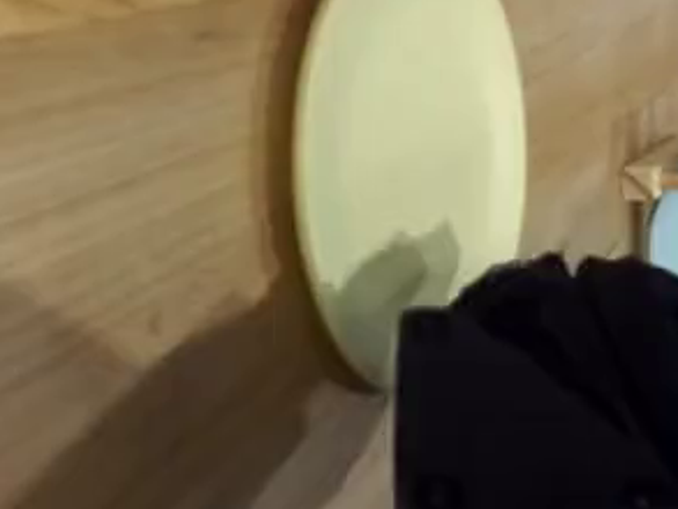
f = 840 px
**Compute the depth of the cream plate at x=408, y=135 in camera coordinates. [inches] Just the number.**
8.0

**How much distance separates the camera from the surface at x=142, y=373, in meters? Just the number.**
0.140

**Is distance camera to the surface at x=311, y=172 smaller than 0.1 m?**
No

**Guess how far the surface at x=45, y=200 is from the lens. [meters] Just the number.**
0.122

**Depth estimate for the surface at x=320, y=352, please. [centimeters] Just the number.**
18.3

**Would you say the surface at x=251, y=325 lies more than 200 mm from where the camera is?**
No

